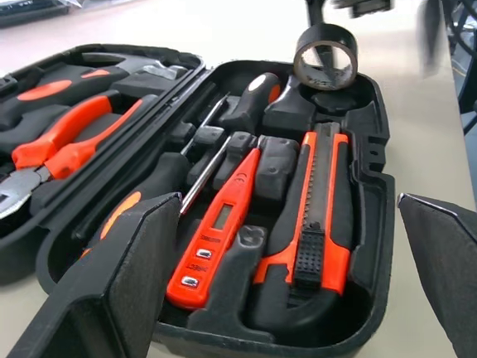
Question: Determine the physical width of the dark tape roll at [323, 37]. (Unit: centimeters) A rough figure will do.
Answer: 4

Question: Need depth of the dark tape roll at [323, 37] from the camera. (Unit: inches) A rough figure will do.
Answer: 9

